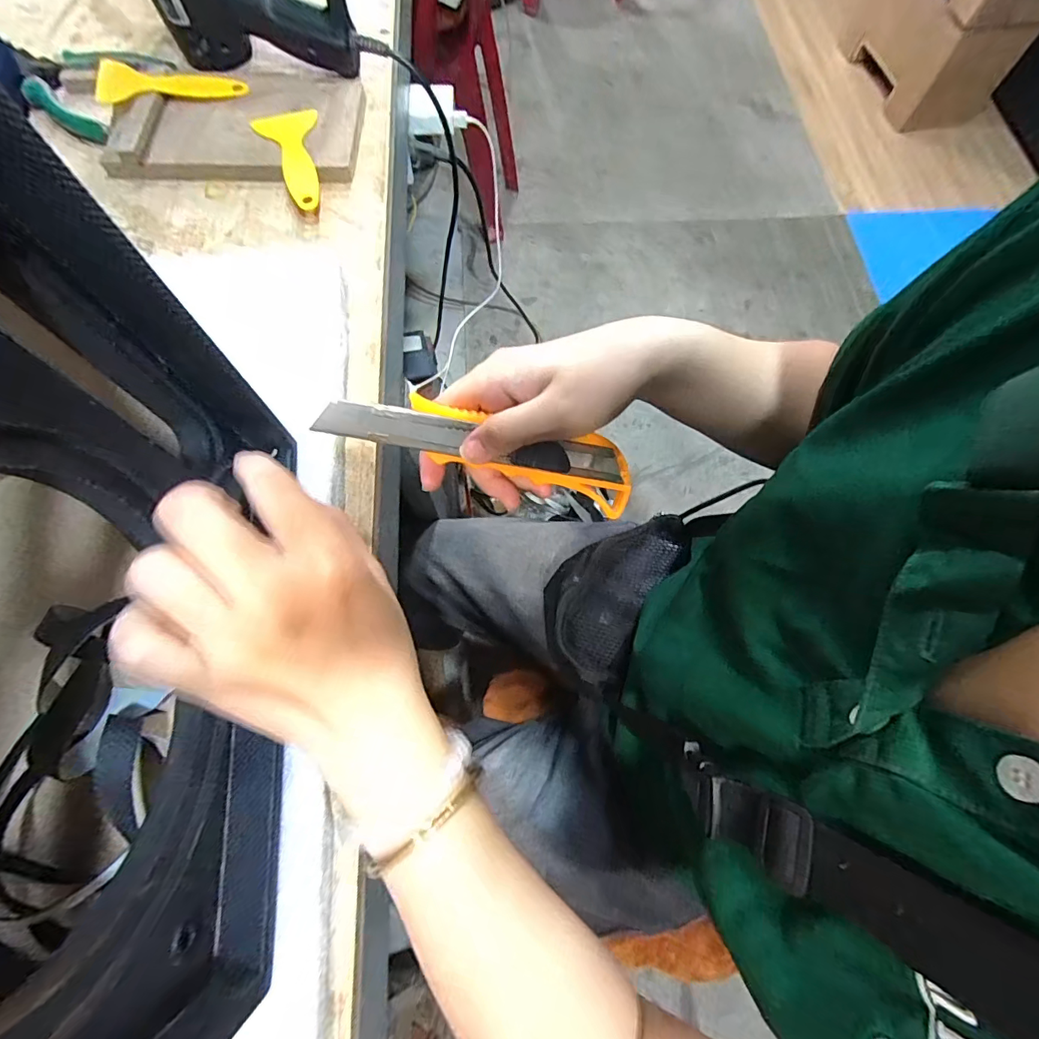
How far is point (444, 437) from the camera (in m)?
0.248
